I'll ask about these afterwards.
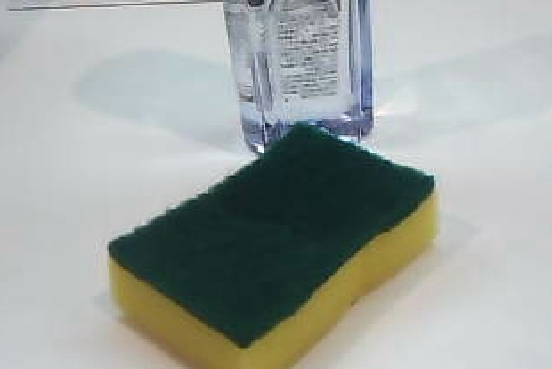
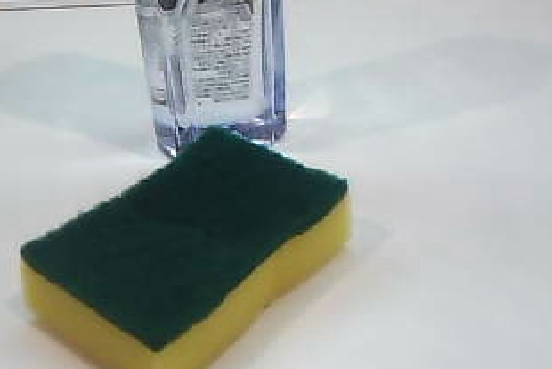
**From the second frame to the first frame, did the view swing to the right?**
no

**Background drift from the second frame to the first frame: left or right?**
right

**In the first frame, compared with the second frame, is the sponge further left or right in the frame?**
right

